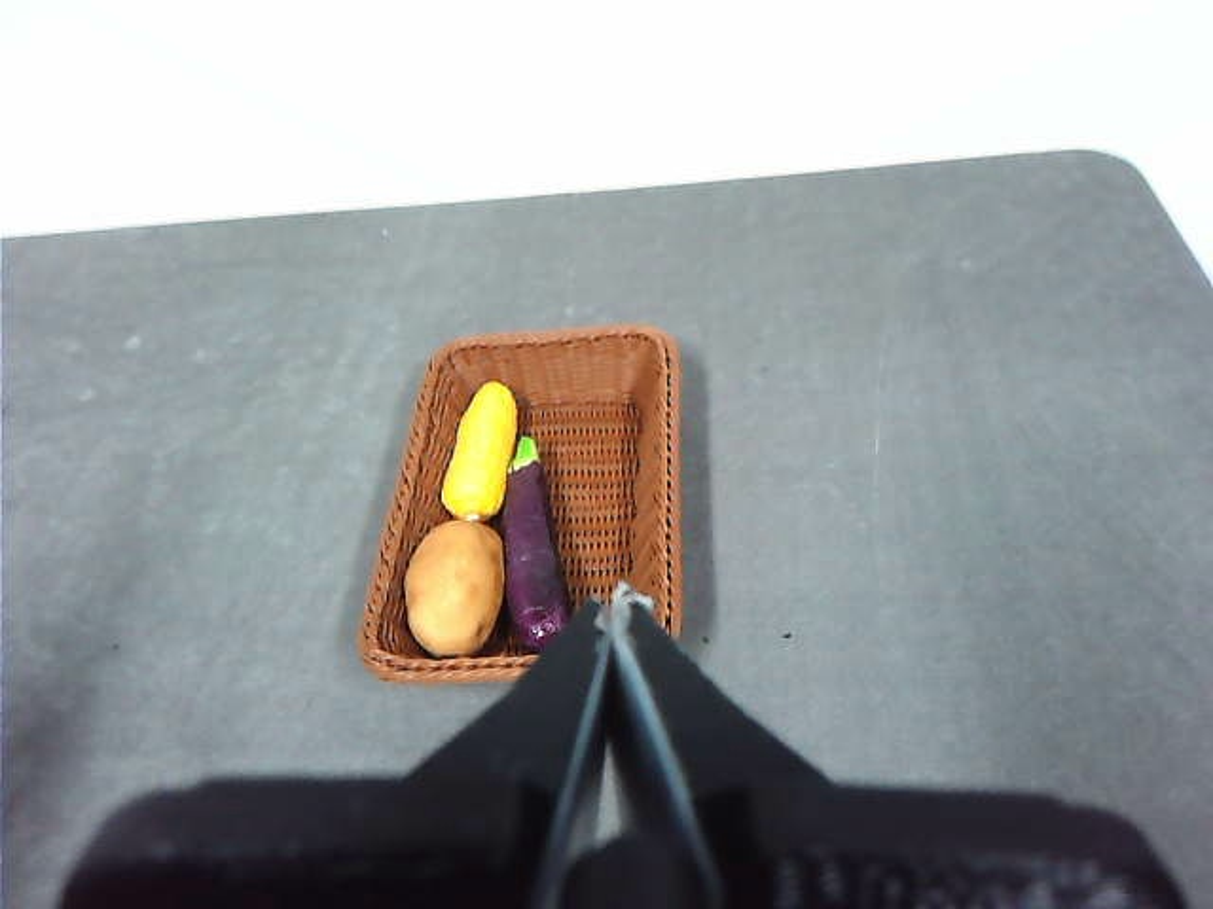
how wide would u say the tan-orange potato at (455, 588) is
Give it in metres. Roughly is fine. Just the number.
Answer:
0.06
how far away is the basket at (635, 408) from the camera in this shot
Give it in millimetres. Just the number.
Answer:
672
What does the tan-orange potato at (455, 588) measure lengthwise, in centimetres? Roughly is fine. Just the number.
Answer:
8
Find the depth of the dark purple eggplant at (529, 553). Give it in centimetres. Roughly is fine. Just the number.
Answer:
55
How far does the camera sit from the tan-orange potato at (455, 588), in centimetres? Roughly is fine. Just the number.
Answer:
51
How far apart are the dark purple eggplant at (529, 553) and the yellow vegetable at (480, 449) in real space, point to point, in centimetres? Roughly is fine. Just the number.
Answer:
10
